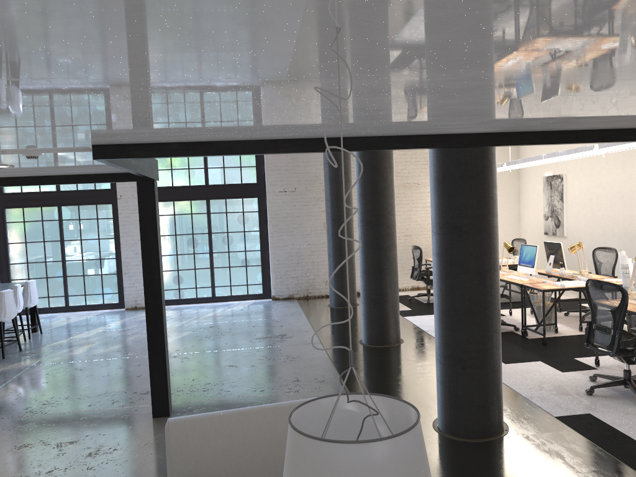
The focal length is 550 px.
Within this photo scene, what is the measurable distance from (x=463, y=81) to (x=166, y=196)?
10.3 m

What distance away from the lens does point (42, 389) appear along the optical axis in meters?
6.16

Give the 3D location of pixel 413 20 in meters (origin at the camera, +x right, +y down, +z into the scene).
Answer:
(0.23, -0.53, 1.30)

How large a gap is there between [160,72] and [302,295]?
10.2 metres

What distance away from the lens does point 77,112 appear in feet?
7.21

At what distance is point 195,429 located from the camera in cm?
288

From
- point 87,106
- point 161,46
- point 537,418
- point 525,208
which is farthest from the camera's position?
point 525,208

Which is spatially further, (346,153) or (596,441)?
(346,153)

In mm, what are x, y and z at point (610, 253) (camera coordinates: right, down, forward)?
(4482, 93, 8446)

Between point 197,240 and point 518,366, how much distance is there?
24.6 feet

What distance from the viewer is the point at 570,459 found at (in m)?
3.92

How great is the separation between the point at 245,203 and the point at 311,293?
7.86 feet

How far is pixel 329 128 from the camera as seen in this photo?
2.93 metres

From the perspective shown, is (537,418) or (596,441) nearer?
(596,441)

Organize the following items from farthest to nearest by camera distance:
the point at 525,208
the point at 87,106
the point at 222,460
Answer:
the point at 525,208
the point at 222,460
the point at 87,106

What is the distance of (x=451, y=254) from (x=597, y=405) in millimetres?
2077

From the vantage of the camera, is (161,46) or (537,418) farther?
(537,418)

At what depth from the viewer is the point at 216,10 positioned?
1.18m

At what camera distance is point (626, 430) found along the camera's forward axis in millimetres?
4360

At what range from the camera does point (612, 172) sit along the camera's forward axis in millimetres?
9098

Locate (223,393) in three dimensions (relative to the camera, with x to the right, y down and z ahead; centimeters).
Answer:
(-99, 153, 574)

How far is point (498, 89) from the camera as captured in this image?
2124 mm

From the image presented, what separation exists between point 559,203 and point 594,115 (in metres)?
8.33
